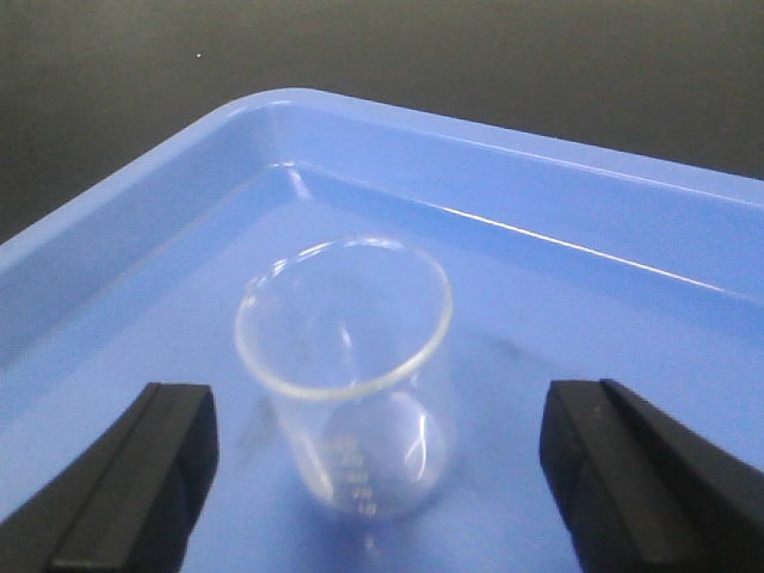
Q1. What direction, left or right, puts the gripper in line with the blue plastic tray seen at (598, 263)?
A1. Right

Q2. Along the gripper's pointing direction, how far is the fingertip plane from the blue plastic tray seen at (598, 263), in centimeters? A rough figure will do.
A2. 10 cm

